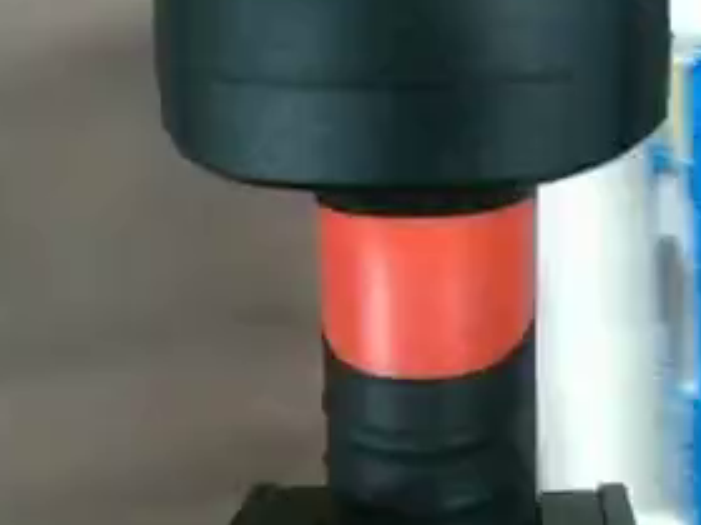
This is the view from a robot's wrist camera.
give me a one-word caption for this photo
Closeup
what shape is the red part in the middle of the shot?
cylindrical, like a band
Which sits closer to the camera, the surface at x=365, y=383 or the spot at x=420, y=43, in this frame?
The spot at x=420, y=43
If you measured from the camera, would the surface at x=523, y=428 or the surface at x=275, y=106 be closer?
The surface at x=275, y=106
How far back from the lens is the surface at x=33, y=383? No need to be exact.
Approximately 406 mm
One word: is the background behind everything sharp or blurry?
Blurry
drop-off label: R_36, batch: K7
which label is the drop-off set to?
The drop-off label is R_36.
